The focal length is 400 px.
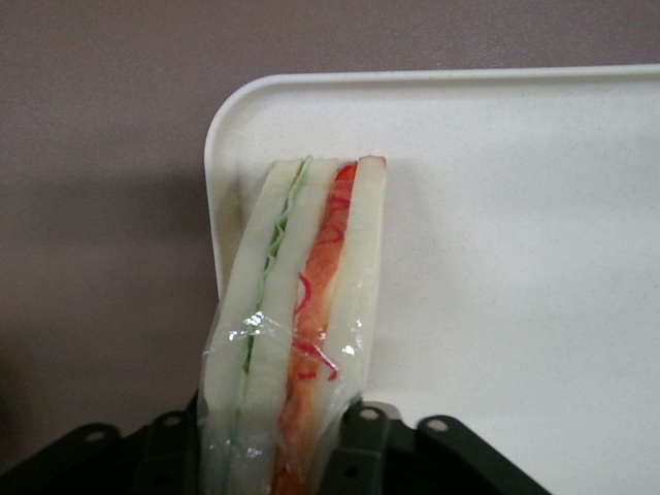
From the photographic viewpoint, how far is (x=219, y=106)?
0.178 metres

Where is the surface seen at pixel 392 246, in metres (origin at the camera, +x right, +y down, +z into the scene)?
(0.028, -0.003, 0.191)

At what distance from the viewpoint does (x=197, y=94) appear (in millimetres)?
177

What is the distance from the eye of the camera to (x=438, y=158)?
18.0 cm

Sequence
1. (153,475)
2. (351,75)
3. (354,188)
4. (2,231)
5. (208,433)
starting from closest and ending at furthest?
(153,475) < (208,433) < (354,188) < (351,75) < (2,231)

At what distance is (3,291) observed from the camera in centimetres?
20.4

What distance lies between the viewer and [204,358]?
122mm

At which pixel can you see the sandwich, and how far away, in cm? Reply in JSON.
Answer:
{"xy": [295, 320], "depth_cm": 11.5}

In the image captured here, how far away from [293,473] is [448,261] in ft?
0.409

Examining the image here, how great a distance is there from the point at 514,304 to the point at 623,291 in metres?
0.053

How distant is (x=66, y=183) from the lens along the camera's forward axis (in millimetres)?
189

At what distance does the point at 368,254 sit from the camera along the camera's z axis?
0.426ft

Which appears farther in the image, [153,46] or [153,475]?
[153,46]

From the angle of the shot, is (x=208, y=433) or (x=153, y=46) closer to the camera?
(x=208, y=433)

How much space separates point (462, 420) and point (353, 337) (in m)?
0.136

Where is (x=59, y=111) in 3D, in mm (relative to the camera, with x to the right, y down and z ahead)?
(-124, -64, 180)

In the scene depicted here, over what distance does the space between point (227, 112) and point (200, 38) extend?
0.033 m

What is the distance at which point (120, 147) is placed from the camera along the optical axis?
0.184 meters
